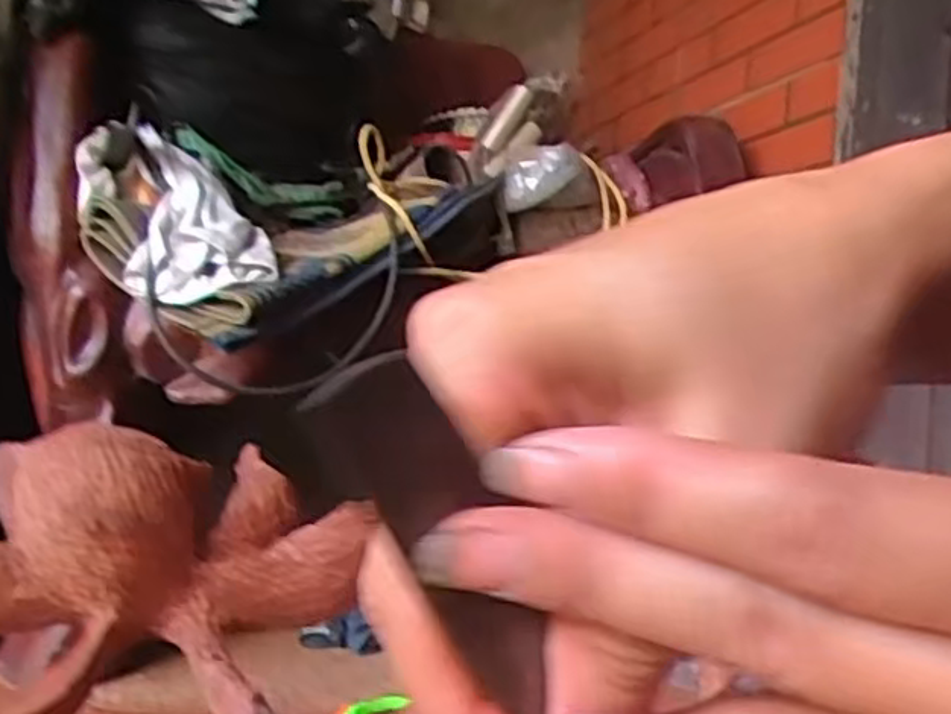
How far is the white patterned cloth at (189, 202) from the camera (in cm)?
98.5
